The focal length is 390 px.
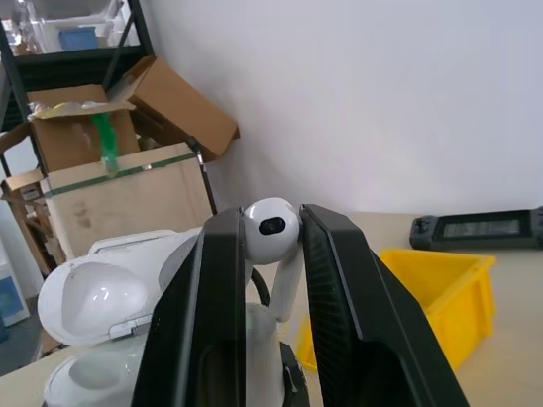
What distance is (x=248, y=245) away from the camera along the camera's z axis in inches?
3.80

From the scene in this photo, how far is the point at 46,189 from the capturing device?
95.1 centimetres

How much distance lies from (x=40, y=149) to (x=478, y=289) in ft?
3.245

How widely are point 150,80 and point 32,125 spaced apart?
0.327 m

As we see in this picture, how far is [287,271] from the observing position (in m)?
0.107

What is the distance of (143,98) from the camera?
3.439ft

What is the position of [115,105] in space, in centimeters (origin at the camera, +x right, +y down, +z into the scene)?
(-40.6, -25.5, 98.8)

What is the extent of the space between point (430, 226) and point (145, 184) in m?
0.723

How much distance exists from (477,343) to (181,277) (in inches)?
15.98

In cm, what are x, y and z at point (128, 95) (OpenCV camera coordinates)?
(-40.3, -30.4, 107.1)

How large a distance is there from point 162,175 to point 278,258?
3.368ft

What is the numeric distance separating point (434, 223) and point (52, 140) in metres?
0.899

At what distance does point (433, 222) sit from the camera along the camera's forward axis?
67.9 cm

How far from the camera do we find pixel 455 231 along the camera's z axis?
0.647 metres

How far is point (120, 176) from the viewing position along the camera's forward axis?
1.007m

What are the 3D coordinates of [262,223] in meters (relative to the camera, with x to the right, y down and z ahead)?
(-0.002, 0.005, 0.096)

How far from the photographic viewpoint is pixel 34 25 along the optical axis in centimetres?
127.5

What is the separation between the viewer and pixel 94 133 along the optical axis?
3.282ft
